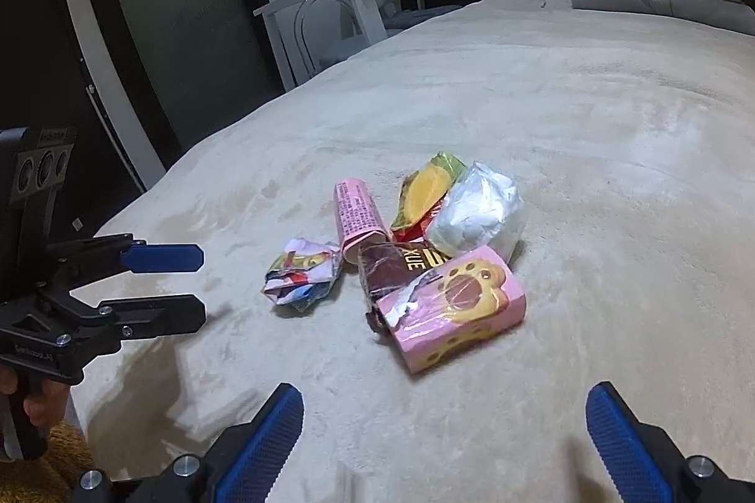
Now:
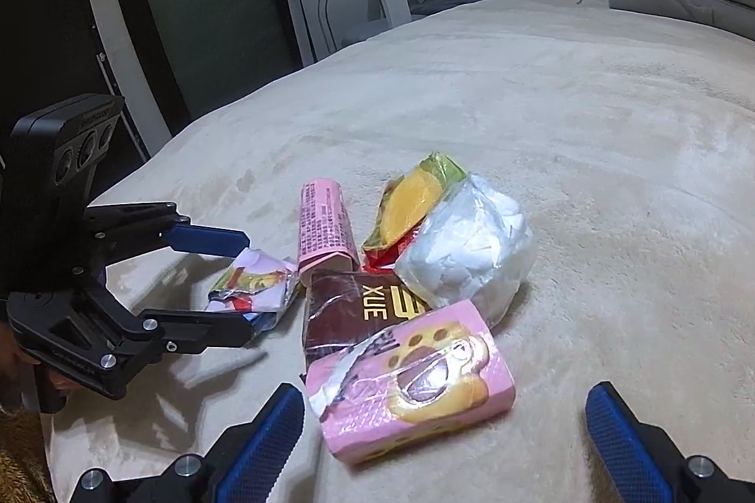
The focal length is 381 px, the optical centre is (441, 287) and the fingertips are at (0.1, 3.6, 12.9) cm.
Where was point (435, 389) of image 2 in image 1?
[473, 299]
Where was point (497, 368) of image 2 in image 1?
[512, 283]
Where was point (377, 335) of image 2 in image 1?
[424, 274]
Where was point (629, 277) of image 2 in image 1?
[598, 228]
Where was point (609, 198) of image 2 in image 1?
[577, 174]
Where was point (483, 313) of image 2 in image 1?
[497, 252]
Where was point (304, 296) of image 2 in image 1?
[350, 267]
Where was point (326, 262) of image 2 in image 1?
[367, 238]
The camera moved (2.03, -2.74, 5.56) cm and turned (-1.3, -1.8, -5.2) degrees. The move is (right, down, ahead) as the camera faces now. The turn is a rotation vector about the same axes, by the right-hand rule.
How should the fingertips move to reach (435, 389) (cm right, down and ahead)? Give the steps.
In image 1: (473, 299)
Lens distortion: small
Without the rotation = (473, 299) rotated by (1.3, 1.8, 5.2) degrees = (484, 294)
Shift in y = 294 - 389 = -95 px
Pixels from centre = 294 - 287 = 7 px
Depth = (focal length × move down - pixels from centre × move ahead) / shift = (381 × (-2.74) - 7 × 5.56) / (-95) = (-1043.94 - 38.92) / (-95) = -1082.86 / (-95) = 11.4 cm
Right of the camera = (x - centre x) × depth / focal length = (435 - 441) × 11.4 / 381 = -0.2 cm
Down from the camera = (y - centre y) × depth / focal length = (389 - 287) × 11.4 / 381 = 3.1 cm
Offset = (right, down, depth) - fingertips = (-0.2, 3.1, 11.4) - (0.1, 3.6, 12.9) = (-0.3, -0.5, -1.5) cm
Between the fingers? yes
